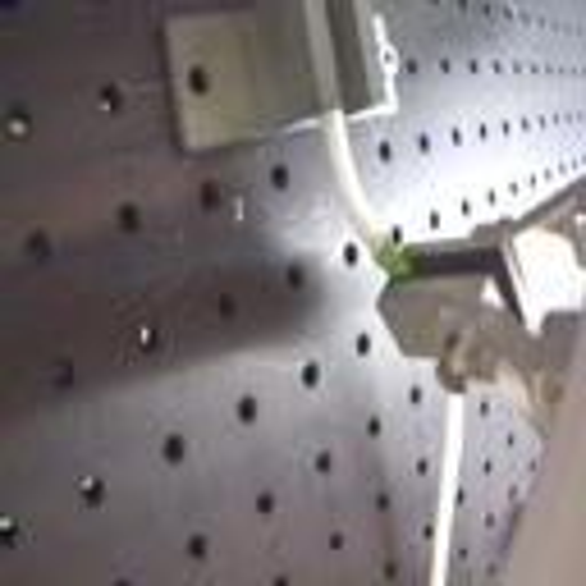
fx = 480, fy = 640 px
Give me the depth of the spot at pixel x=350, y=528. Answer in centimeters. 17cm.
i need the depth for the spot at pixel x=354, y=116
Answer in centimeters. 17cm.
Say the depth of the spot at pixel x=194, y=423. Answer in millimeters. 136mm.
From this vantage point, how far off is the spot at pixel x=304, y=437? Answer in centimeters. 16cm.
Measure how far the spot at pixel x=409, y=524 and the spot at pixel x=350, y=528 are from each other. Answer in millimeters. 36mm.
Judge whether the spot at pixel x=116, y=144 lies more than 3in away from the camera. Yes.
